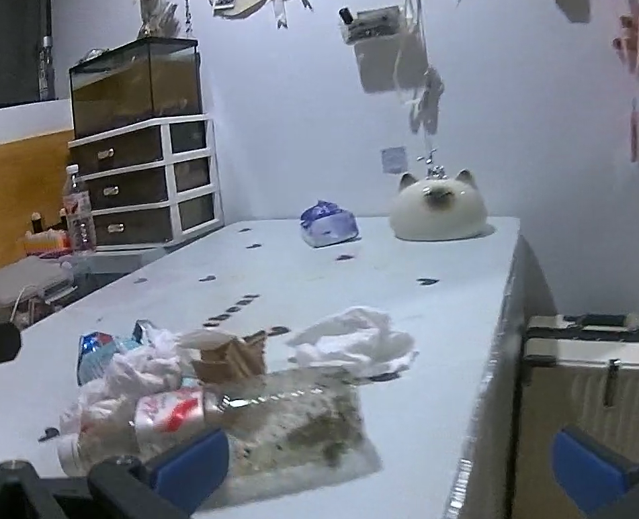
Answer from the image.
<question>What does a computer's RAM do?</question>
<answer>Temporarily holds data in use.</answer>
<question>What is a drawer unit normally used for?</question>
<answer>It's used for storing and organising small items.</answer>
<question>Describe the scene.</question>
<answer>A white table stands against a pale wall, with crumpled tissues, wrappers and a plastic bottle lying near the front. Towards the back are a purple and white package and a cat-shaped object, with a small drawer unit topped by a glass tank on the left. A pale case stands on the right, and blue-padded gripper fingers show at the bottom.</answer>
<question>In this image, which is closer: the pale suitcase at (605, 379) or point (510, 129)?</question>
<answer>the pale suitcase at (605, 379)</answer>
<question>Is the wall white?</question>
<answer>Yes, it's white.</answer>
